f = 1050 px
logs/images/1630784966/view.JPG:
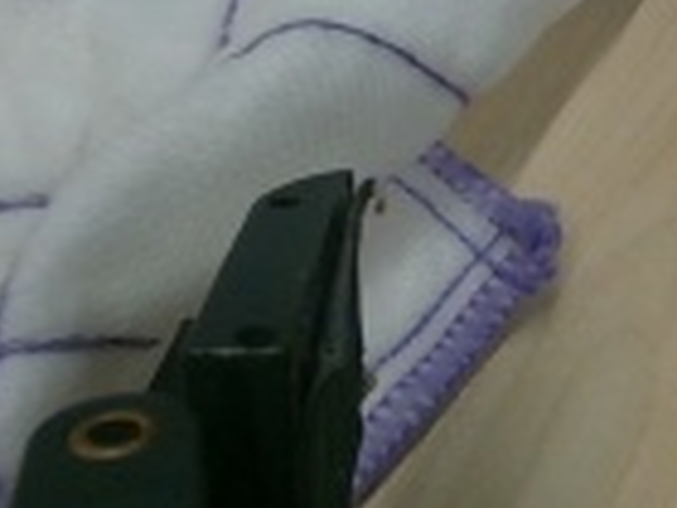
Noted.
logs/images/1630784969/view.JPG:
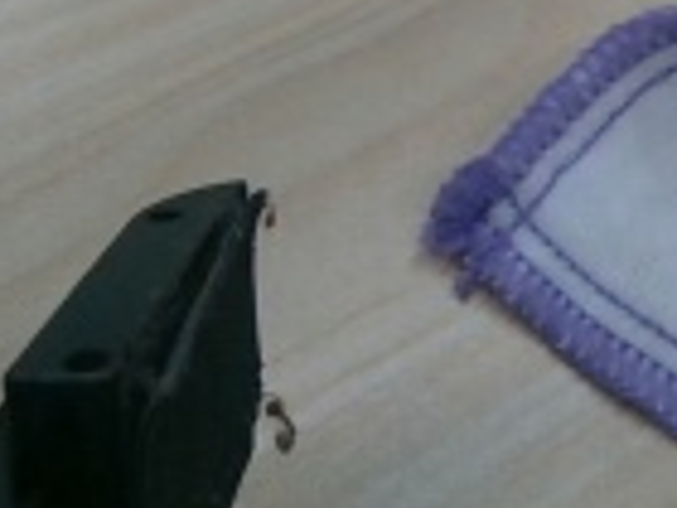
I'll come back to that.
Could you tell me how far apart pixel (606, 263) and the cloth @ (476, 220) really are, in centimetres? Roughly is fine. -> 2
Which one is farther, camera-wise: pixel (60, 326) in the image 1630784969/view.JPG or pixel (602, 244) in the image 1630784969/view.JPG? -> pixel (602, 244) in the image 1630784969/view.JPG
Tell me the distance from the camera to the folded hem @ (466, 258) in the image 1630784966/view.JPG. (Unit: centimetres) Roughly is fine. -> 15
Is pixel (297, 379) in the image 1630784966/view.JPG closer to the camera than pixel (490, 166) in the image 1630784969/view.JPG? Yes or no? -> Yes
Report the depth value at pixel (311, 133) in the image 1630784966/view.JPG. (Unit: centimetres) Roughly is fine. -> 14
